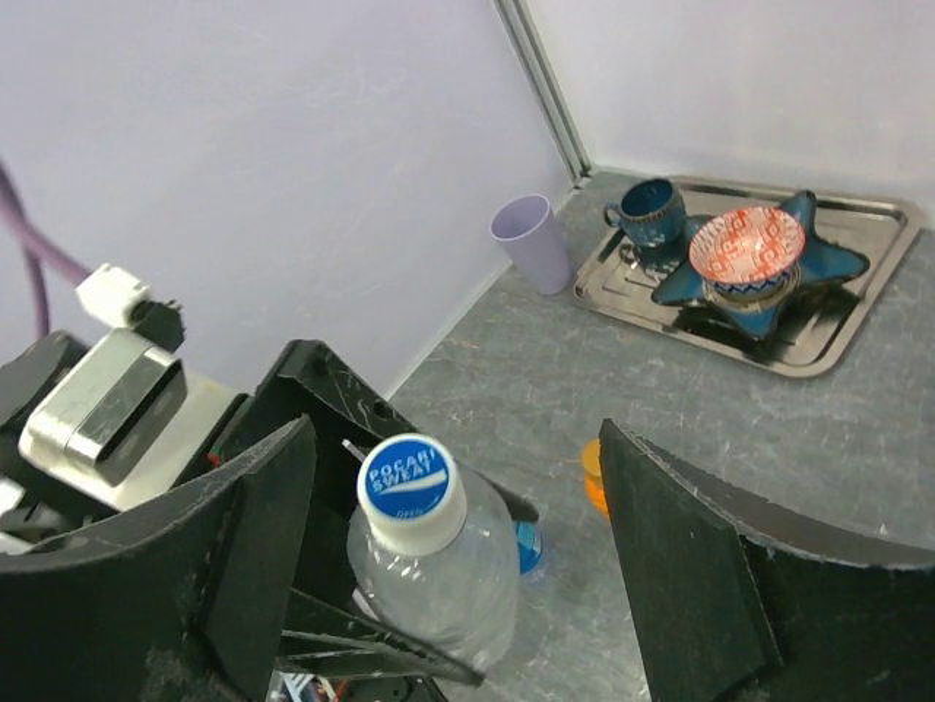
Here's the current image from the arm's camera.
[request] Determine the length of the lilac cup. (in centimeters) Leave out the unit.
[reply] 14.0
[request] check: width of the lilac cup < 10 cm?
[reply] Yes
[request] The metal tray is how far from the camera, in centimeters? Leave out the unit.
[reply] 64.0
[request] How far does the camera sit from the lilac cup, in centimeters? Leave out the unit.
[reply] 74.6
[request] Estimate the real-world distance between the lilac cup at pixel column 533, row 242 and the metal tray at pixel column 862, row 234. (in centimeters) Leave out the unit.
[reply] 37.6
